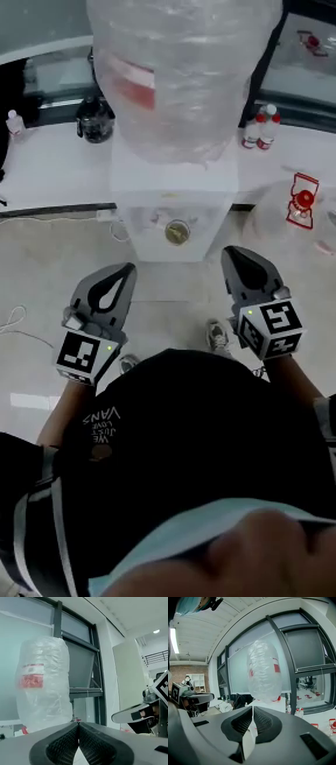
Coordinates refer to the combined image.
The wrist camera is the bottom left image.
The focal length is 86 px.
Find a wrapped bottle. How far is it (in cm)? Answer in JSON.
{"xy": [44, 685], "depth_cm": 35.1}
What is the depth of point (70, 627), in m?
1.559
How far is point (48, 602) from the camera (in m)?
1.227
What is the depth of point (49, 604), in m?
1.251
